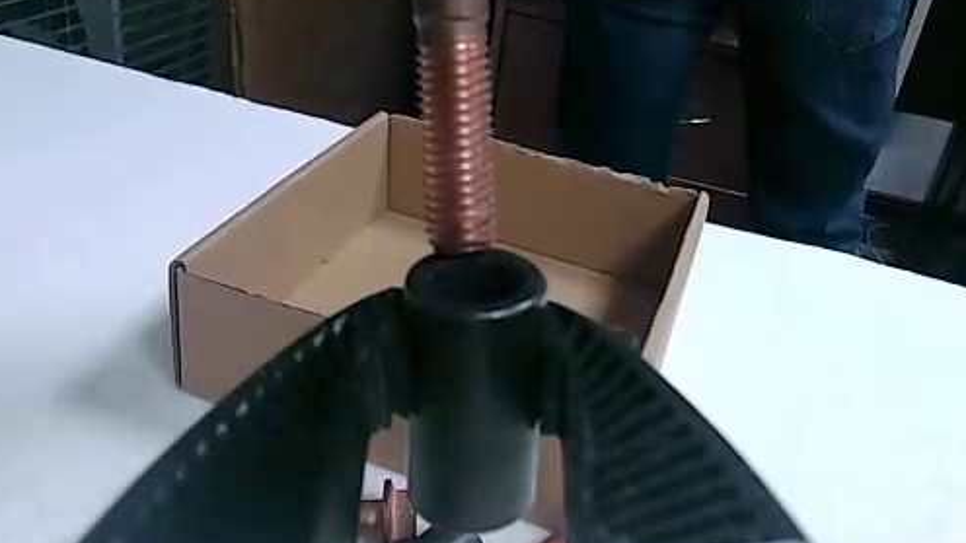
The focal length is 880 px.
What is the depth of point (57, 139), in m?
0.46
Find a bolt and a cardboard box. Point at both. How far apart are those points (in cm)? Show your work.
Bolt: pixel (388, 516), depth ≈ 26.8 cm
Cardboard box: pixel (332, 238), depth ≈ 39.0 cm
Difference in the image plane ≈ 8.8 cm
Depth difference = 39.0 − 26.8 = 12.2 cm
Straight-line distance = √(difference in the image plane² + depth difference²) = √(8.8² + 12.2²) = 15.0 cm
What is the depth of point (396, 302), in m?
0.13
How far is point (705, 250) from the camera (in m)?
0.44
